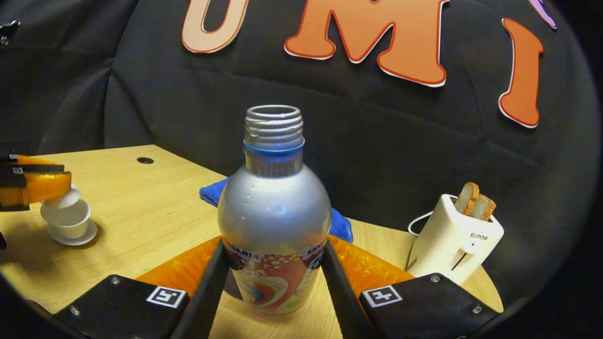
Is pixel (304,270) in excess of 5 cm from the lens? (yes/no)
Yes.

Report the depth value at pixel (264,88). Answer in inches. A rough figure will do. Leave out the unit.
20

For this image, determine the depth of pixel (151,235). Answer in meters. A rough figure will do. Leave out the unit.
0.29

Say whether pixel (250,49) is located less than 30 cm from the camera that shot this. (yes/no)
No.

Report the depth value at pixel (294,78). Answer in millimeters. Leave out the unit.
466

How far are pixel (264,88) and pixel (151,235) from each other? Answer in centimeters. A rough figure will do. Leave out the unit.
44

